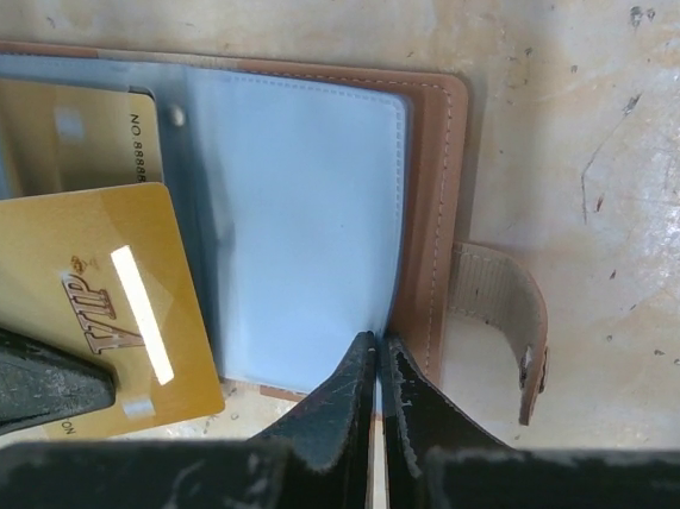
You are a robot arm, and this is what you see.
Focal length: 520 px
The brown card holder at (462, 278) sits 13.9 centimeters from the camera.
With respect to the gripper tips, the lateral displacement of the brown card holder is 2.2 centimeters right.
The lateral shift required before the jaws line up with the gold card at (66, 261) is 8.4 centimeters left.
